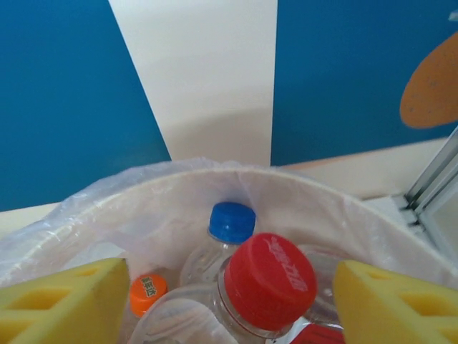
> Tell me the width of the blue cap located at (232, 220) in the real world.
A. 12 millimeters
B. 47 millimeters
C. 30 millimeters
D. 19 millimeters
C
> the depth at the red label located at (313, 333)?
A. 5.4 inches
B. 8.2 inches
A
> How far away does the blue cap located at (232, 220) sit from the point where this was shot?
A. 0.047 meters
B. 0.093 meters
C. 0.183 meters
C
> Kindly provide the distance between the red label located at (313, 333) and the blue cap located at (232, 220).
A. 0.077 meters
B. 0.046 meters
A
